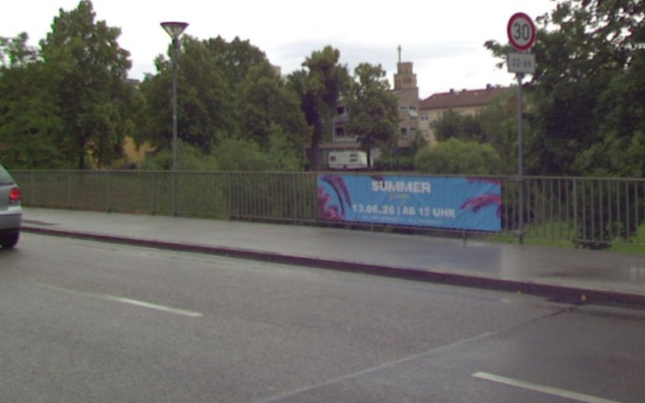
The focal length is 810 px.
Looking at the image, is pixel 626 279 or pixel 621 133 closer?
pixel 626 279

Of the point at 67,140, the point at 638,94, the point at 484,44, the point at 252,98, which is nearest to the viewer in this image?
the point at 638,94

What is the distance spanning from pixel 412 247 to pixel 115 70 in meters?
53.9

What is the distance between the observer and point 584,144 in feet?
70.7

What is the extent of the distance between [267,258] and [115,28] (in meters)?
55.6

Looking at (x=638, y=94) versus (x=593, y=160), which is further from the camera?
(x=593, y=160)

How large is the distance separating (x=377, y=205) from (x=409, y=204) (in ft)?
2.26

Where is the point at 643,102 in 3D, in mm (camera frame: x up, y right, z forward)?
(2000, 6709, 16303)

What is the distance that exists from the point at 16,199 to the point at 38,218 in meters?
0.43

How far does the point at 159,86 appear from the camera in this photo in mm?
69888

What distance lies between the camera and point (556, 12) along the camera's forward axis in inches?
915

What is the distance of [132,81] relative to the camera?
2523 inches

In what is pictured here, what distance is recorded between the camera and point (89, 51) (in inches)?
2460

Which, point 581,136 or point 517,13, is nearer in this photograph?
point 517,13

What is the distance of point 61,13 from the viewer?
204ft

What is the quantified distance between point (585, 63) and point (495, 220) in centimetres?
783

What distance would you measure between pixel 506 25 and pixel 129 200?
11025 mm

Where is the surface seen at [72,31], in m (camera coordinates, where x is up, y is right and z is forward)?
(12.50, -18.75, 61.39)

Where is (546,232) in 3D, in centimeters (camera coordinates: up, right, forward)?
(-45, 332, 1179)

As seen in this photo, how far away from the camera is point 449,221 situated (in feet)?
42.8

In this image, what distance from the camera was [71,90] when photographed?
59.7 m

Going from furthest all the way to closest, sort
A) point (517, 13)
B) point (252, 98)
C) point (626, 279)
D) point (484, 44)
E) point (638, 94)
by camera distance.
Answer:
1. point (252, 98)
2. point (484, 44)
3. point (638, 94)
4. point (517, 13)
5. point (626, 279)

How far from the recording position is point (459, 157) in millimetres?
71729
